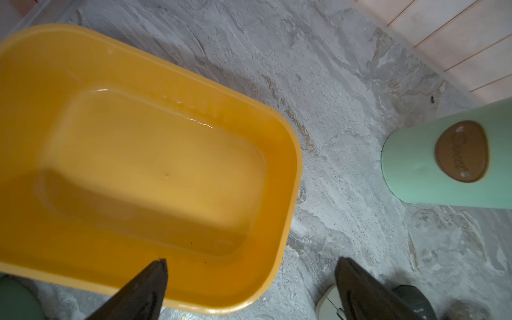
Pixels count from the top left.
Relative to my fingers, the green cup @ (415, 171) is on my right.
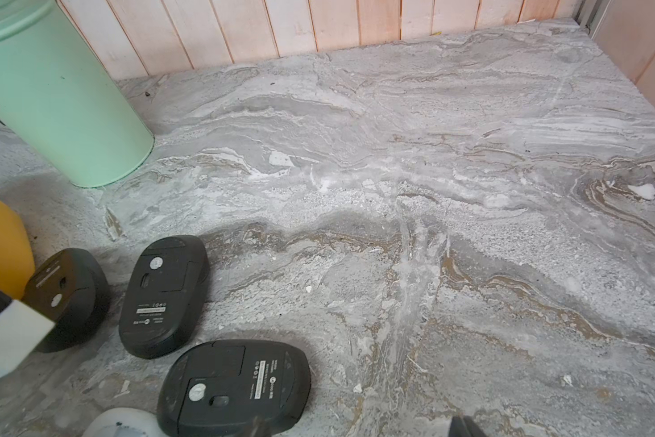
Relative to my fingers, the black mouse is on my left.
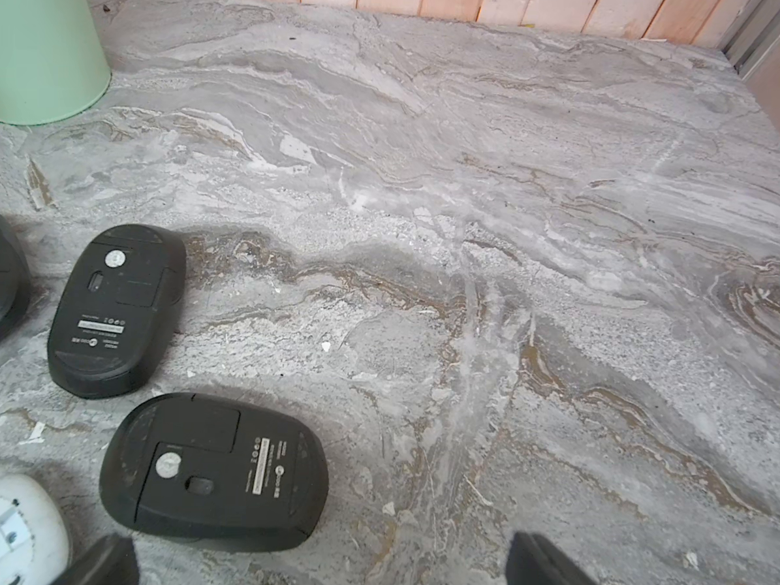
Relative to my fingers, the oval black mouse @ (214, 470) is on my left.
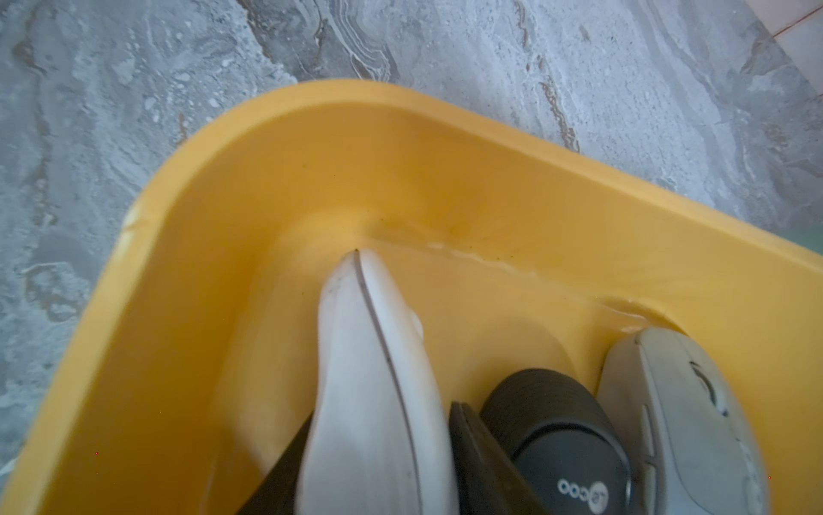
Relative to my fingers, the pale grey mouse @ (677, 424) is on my right.
